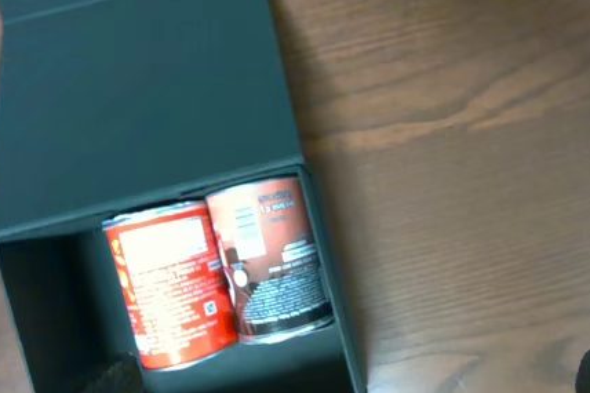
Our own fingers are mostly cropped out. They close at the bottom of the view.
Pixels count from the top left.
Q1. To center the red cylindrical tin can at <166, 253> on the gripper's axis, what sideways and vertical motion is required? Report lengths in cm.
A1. left: 11.9 cm / down: 6.3 cm

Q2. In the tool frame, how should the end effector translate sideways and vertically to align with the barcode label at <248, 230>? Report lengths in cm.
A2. left: 6.6 cm / down: 5.1 cm

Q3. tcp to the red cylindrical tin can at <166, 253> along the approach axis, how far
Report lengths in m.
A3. 0.174 m

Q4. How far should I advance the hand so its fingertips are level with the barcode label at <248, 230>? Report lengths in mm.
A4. 180 mm

